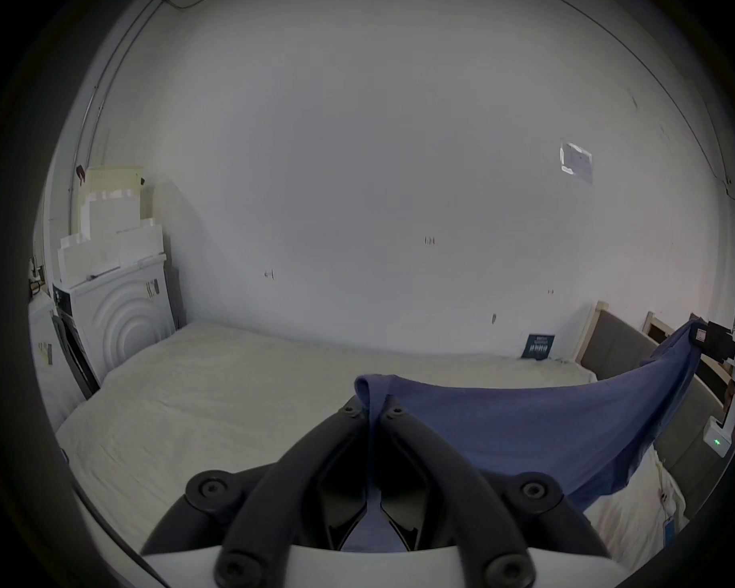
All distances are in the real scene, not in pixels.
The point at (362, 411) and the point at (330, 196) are 83.6 cm apart.
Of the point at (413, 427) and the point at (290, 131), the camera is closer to the point at (413, 427).
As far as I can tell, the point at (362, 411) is 9.2 cm from the camera.
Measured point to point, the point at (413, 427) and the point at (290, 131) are 101.2 cm apart.
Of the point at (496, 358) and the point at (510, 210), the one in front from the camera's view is the point at (510, 210).
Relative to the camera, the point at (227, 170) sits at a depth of 79.5 cm.
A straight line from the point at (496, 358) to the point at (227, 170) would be 147.7 cm long.
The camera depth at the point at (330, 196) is 80.1 cm.
